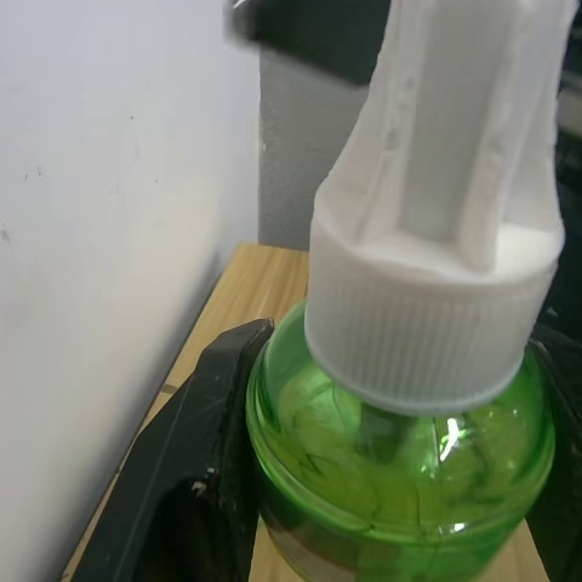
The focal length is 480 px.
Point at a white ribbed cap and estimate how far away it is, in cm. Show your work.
Pixel: (437, 229)
Opposite edges: (316, 195), (558, 212)
Size in pixels = √((558 − 316)² + (212 − 195)²) = 243 px
True size ≈ 3.0 cm
Distance = focal length × true size ÷ size in pixels = 480 × 3.0 ÷ 243 = 5.9 cm
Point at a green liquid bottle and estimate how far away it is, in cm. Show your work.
Pixel: (342, 515)
Opposite edges: (250, 430), (537, 494)
Size in pixels = √((537 − 250)² + (494 − 430)²) = 294 px
True size ≈ 3.9 cm
Distance = focal length × true size ÷ size in pixels = 480 × 3.9 ÷ 294 = 6.4 cm
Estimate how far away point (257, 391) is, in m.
0.066
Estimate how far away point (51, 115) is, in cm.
26.3
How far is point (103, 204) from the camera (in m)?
0.323
